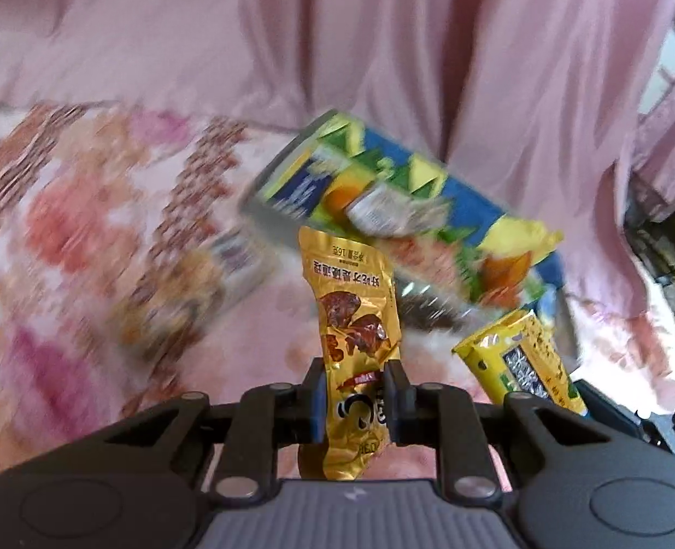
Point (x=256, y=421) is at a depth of 8 cm.
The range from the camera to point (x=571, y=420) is 8 cm.
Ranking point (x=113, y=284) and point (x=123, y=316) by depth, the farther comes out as point (x=113, y=284).
